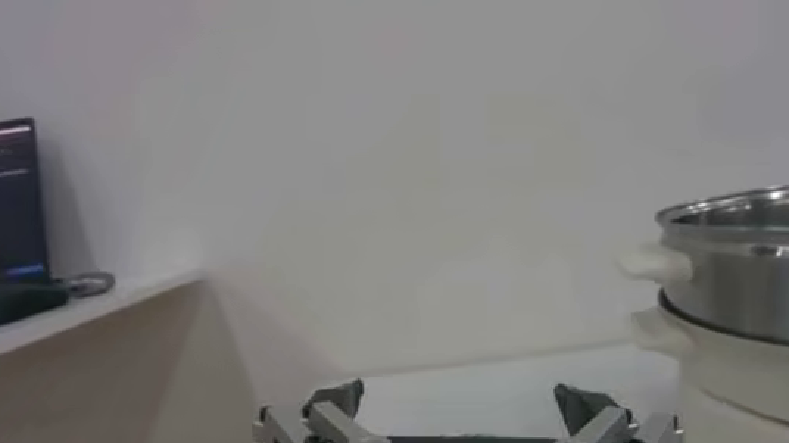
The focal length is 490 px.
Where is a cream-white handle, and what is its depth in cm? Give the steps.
Position in the image: (657, 264)
Opposite edges: (621, 255), (693, 271)
Size in pixels = sqrt((693 - 621)^2 + (271 - 255)^2) = 74 px
True size: about 5.6 cm
Distance = focal length * true size / size in pixels = 490 * 5.6 / 74 = 37.1 cm
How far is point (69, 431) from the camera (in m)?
0.842
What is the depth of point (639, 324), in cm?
41.4
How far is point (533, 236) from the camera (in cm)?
70.9
